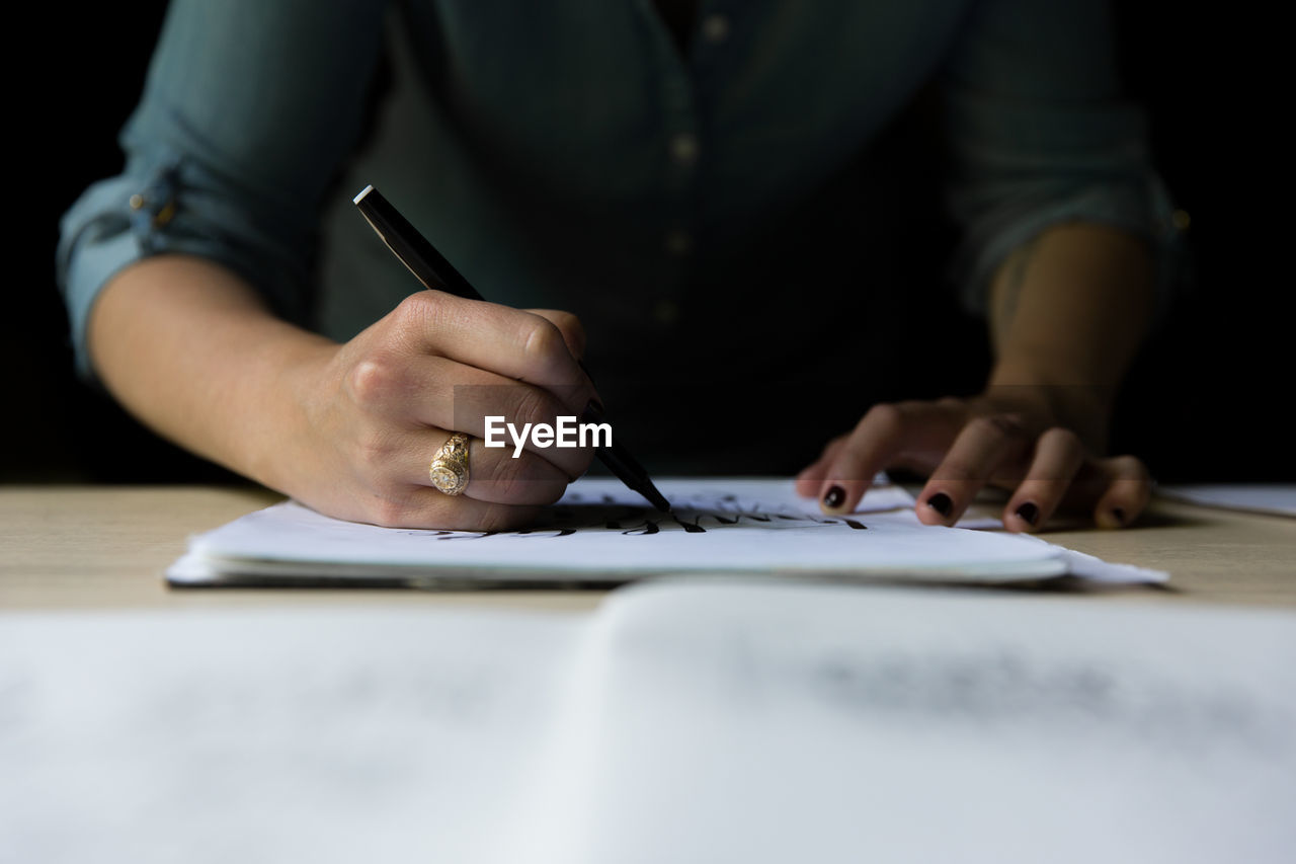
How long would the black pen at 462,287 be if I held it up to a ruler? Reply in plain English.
13.6 centimetres or so.
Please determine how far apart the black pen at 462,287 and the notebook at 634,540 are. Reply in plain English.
~10.2 centimetres
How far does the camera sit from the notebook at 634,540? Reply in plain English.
About 33.0 centimetres from the camera.
